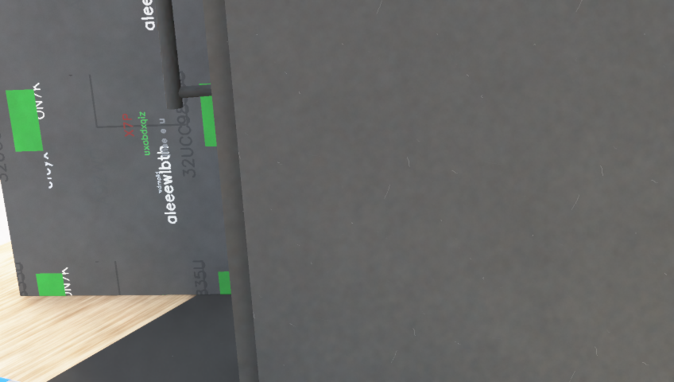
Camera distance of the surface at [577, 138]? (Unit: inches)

17.6 inches

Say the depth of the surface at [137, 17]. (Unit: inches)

29.9 inches

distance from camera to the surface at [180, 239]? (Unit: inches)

32.2 inches

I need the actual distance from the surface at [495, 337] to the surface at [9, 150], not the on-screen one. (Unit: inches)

19.3 inches

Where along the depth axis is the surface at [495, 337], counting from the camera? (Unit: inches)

19.4 inches

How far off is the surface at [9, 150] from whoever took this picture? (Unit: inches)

31.8 inches

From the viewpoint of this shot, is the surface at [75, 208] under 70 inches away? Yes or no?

yes

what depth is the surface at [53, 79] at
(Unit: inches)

30.9 inches

